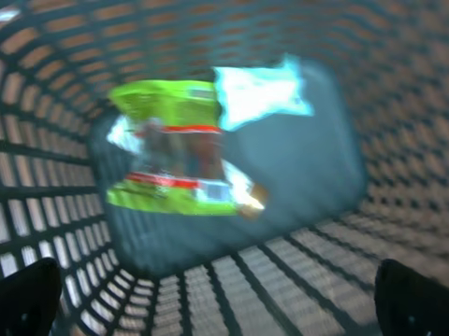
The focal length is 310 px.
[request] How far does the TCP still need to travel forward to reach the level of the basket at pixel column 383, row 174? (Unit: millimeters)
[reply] Something like 282 millimeters.
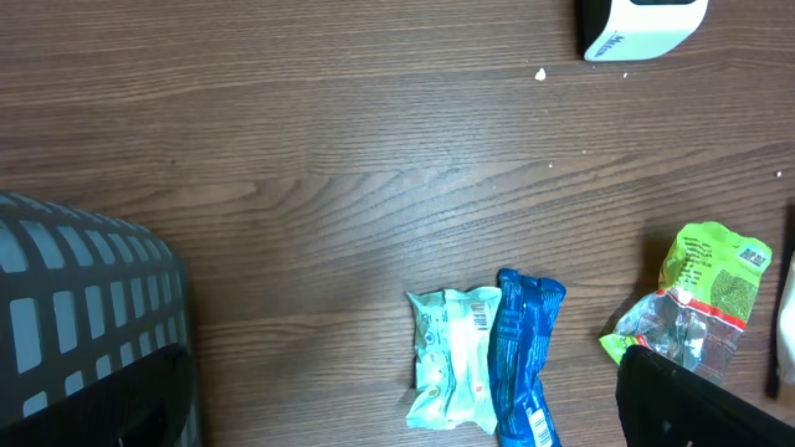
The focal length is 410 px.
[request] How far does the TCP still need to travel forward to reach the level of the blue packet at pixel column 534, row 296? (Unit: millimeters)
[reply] Something like 227 millimeters.
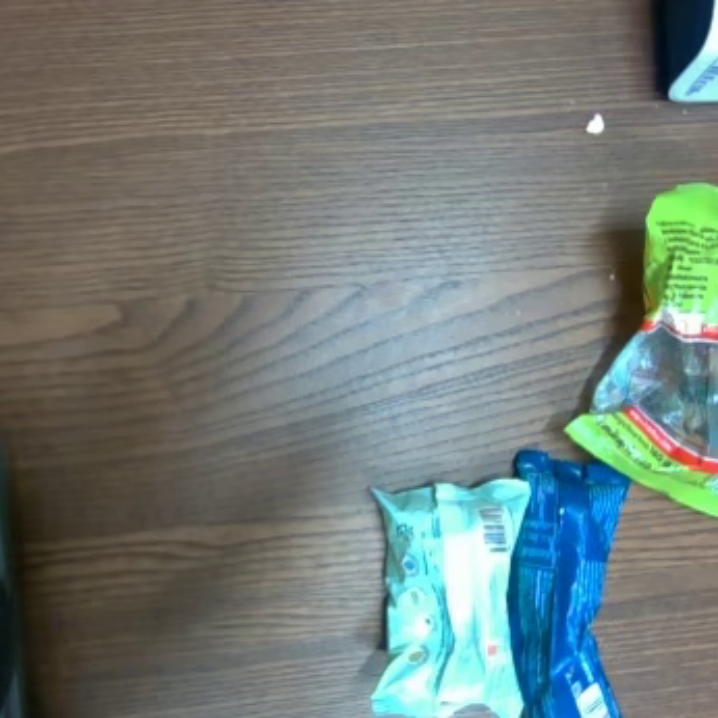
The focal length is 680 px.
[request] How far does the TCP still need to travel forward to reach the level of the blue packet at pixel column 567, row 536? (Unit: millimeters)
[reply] Something like 212 millimeters.
